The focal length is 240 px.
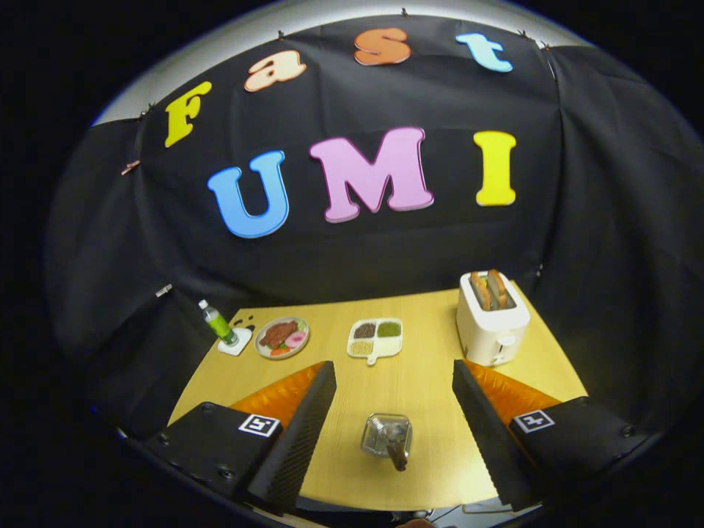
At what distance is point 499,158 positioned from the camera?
0.645m

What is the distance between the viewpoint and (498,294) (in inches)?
17.62

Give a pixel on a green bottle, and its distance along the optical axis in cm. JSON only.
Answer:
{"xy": [218, 323], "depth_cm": 74.1}

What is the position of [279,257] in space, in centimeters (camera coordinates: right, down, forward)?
(-28.5, -3.3, 91.7)

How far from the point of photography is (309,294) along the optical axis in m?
0.983

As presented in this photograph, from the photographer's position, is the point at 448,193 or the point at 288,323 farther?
the point at 288,323

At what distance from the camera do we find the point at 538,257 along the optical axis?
805mm

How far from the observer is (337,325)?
79.1cm

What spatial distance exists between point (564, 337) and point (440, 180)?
0.999 meters

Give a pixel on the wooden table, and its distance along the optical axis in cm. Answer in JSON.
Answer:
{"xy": [419, 345], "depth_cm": 60.7}

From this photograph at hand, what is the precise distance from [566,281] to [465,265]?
0.503 metres

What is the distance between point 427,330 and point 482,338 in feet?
0.861

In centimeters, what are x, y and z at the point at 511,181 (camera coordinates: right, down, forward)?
(55.6, -35.6, 68.0)

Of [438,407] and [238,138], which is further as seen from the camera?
[238,138]

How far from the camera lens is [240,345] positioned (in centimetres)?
77.5

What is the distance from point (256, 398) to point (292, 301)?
94.4cm

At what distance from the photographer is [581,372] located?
23.23 inches

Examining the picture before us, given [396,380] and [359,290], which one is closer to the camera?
[396,380]

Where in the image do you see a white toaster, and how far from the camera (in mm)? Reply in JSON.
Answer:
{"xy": [491, 323], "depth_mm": 392}

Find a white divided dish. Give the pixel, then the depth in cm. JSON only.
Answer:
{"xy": [375, 339], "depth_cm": 65.5}

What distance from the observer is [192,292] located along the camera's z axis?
1037 mm

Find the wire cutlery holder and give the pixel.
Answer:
(385, 434)
